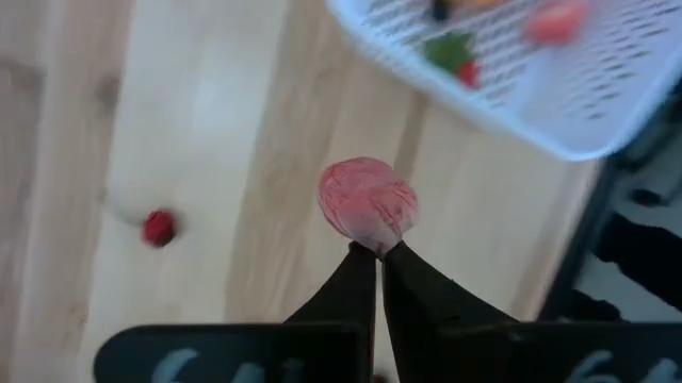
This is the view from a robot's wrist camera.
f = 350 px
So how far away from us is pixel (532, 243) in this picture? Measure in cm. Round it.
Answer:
25 centimetres
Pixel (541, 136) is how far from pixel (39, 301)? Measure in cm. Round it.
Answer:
32 centimetres
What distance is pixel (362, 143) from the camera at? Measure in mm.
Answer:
226 millimetres
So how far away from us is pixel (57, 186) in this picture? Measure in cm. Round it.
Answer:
22 centimetres
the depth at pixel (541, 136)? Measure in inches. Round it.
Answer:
6 inches
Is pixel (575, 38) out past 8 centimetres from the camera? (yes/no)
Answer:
yes
